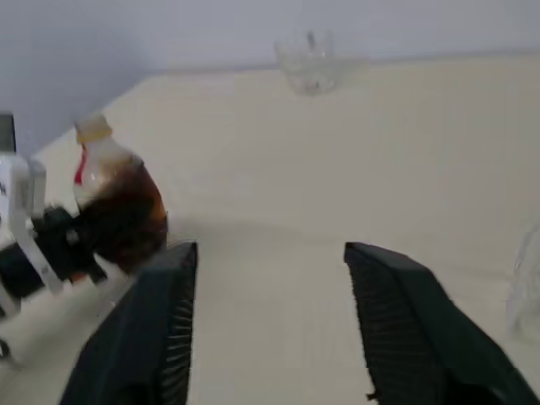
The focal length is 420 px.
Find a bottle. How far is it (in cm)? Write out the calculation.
Pixel: (112, 180)
Edges: (79, 206), (152, 180)
Size in pixels = sqrt((152 - 79)^2 + (206 - 180)^2) = 77 px
Actual size: about 6.8 cm
Depth = focal length * actual size / size in pixels = 420 * 6.8 / 77 = 37.1 cm
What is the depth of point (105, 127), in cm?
36.4
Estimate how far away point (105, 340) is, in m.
0.065
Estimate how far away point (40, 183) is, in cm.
34.7
